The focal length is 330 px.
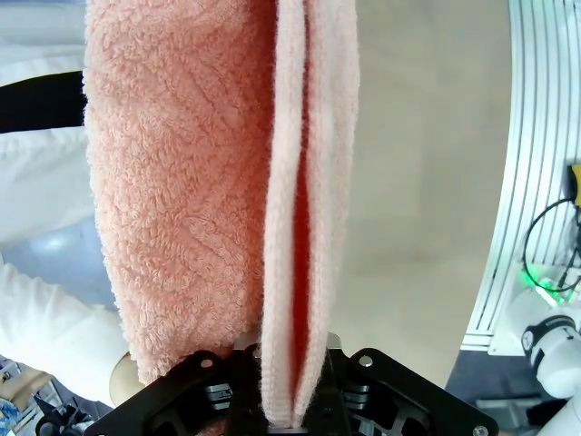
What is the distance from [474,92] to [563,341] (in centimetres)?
45.4

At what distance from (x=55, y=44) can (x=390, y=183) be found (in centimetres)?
53.4

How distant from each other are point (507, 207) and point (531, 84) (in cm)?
25.4

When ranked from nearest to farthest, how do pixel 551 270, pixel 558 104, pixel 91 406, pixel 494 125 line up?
pixel 494 125 → pixel 558 104 → pixel 551 270 → pixel 91 406

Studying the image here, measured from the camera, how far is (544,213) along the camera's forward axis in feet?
1.76

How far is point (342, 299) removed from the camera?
0.54 m

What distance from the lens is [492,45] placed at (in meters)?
0.37

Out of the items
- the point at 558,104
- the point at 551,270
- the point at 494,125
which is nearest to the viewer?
the point at 494,125

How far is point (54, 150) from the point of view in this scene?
37.9cm

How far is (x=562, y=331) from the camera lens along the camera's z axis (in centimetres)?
42.5

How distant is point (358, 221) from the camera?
0.50 m

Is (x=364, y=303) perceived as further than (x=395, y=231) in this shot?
Yes

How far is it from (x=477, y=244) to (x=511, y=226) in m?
0.19

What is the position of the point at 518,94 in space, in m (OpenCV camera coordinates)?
(0.441, -0.249, 0.487)

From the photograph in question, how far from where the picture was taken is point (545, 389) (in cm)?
40.1

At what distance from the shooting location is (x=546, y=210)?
1.746 ft

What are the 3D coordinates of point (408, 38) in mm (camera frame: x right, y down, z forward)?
(171, -267, 400)

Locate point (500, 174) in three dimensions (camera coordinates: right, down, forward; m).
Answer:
(0.319, -0.074, 0.423)

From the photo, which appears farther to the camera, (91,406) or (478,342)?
(91,406)

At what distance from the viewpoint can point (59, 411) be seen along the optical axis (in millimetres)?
2238

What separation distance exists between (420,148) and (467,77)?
0.434ft

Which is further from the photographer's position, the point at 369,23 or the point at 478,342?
the point at 478,342

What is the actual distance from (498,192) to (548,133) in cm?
24.3
